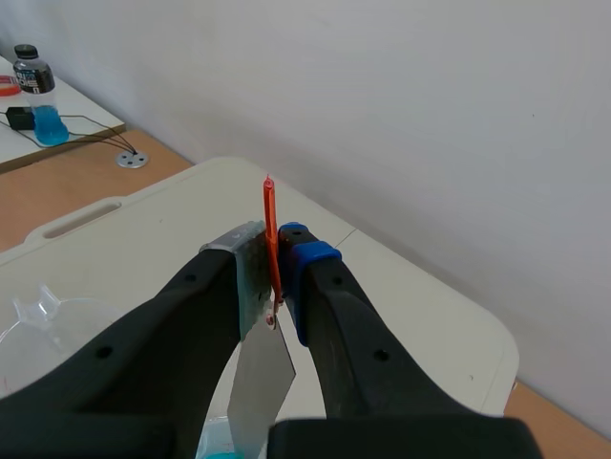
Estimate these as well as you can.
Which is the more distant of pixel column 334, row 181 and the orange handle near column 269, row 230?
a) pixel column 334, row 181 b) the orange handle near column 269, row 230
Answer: a
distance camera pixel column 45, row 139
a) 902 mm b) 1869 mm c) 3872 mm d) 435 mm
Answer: a
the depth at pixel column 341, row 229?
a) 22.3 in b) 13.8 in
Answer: a
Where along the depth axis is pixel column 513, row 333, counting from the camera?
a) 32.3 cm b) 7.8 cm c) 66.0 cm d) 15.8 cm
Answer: c
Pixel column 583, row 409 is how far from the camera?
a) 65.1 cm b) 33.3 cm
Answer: a
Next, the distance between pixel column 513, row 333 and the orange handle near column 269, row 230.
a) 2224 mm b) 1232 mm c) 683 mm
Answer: c
